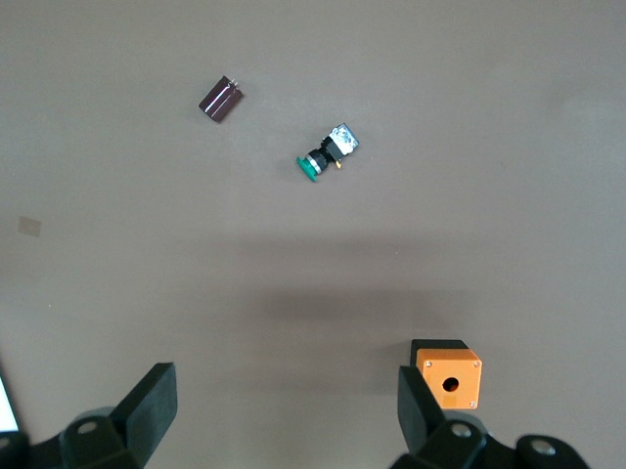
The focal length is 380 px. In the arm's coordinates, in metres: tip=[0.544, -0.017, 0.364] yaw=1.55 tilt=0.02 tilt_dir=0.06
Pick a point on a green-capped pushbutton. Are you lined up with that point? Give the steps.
Green-capped pushbutton: at (305, 165)
Spot straight below the gripper: (304, 243)
Gap right in the image ~ 0.004 m
Gap up in the image ~ 0.105 m
Image right, in the arm's axes = (cos(yaw), sin(yaw)) = (cos(1.55), sin(1.55)) = (0.021, 1.000)
Image up, in the arm's axes = (-sin(yaw), cos(yaw)) = (-1.000, 0.021)
Move = gap right * image right + gap up * image up = 0.004 * (0.021, 1.000) + 0.105 * (-1.000, 0.021) = (-0.105, 0.006) m
Target = tip + move = (0.544, -0.017) + (-0.105, 0.006) = (0.439, -0.011) m
Length of the move = sqrt((-0.105)**2 + 0.006**2) = 0.105 m
Lined up (within 0.02 m)? 0.105 >= 0.02, so no
